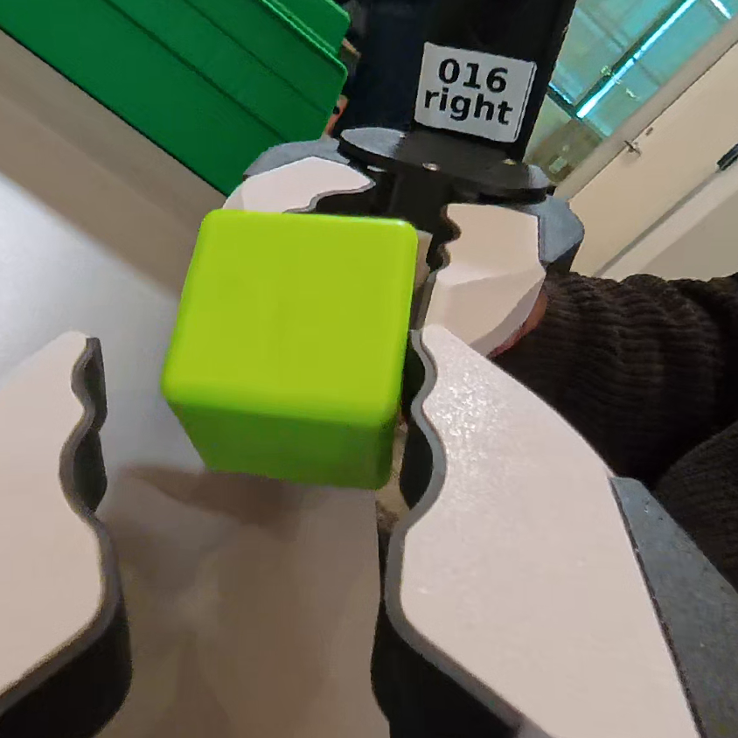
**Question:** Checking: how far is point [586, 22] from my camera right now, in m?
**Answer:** about 5.20 m

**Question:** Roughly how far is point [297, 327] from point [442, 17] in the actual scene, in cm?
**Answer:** about 17 cm

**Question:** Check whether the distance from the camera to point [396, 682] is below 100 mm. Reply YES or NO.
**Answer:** YES

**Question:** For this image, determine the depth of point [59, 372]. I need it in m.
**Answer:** about 0.11 m

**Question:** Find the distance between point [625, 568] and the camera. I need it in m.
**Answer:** about 0.08 m

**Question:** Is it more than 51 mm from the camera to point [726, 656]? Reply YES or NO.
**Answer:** YES

